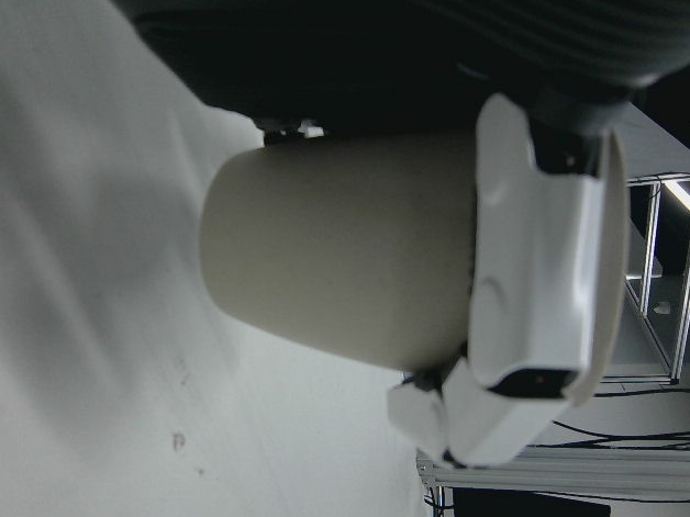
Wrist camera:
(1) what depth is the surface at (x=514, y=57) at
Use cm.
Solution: From where the picture was taken, the surface at (x=514, y=57) is about 7.2 cm away.
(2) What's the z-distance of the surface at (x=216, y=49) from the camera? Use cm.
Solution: Relative to the camera, the surface at (x=216, y=49) sits at a depth of 8.3 cm.
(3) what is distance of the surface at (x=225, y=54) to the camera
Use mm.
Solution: The surface at (x=225, y=54) has a depth from the camera of 84 mm.
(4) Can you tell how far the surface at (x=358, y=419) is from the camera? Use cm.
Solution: The z-distance from the camera to the surface at (x=358, y=419) is 44.2 cm.
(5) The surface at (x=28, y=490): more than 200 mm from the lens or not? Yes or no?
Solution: No.
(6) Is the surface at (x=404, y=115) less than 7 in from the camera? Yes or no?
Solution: Yes.
